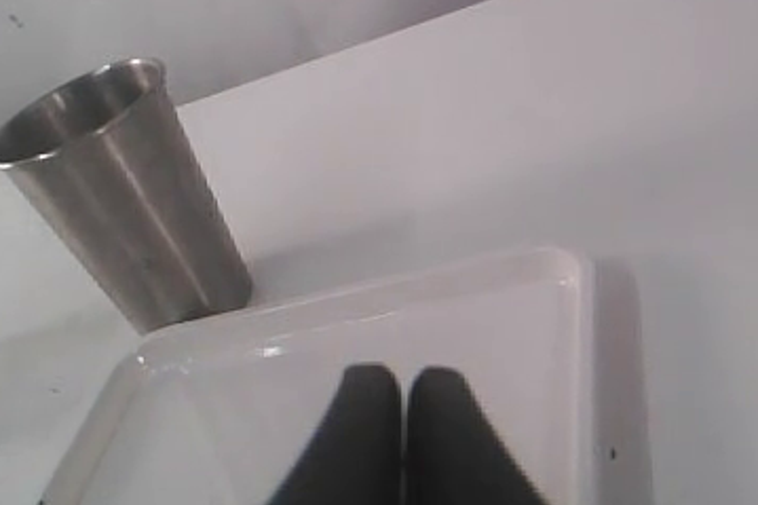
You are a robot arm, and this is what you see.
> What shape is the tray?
Rectangular with rounded corners
> Tell me if the tumbler near (127, 189) is further right than the fingers. Write 1 for yes and 0 for no.
0
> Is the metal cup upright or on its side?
Upright
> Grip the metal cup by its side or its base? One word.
Side
> Would you need to slide right to line up with the tray near (558, 290)? Write 1 for yes and 0 for no.
1
